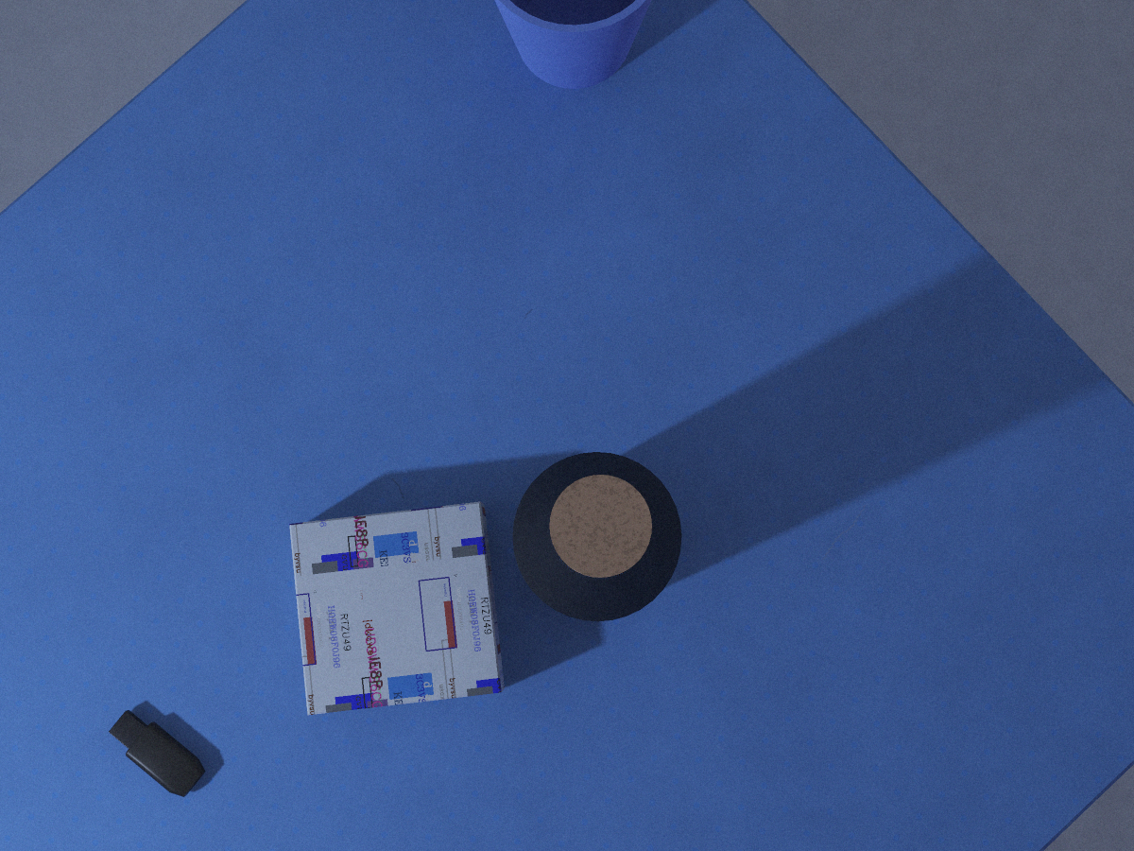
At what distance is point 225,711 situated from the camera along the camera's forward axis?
659mm

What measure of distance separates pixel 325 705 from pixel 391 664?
0.108 ft

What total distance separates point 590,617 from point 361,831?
19.8 centimetres

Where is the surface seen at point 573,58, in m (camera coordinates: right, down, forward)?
(0.003, -0.155, 0.629)

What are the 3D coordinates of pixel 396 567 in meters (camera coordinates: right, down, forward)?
(-0.073, 0.061, 0.638)

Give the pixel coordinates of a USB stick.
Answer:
[158,754]

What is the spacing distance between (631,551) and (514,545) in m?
0.10

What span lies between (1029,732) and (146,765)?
0.39 metres

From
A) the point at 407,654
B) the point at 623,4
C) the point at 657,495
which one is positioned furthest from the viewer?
the point at 623,4

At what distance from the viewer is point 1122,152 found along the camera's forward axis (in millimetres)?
1559

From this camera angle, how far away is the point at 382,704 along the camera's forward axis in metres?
0.63

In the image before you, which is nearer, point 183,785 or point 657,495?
point 657,495

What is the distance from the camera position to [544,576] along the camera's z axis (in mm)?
508

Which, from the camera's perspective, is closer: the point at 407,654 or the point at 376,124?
the point at 407,654

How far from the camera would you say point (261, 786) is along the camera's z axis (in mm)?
656

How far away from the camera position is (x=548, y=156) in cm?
68.5

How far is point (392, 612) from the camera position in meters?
0.64

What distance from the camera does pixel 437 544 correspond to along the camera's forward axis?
25.17 inches
